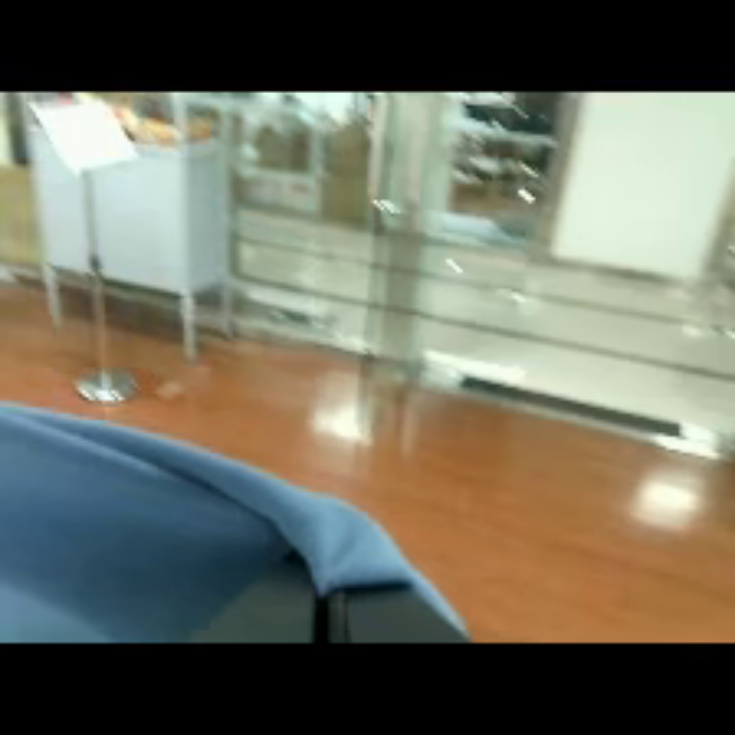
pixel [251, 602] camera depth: 15 centimetres
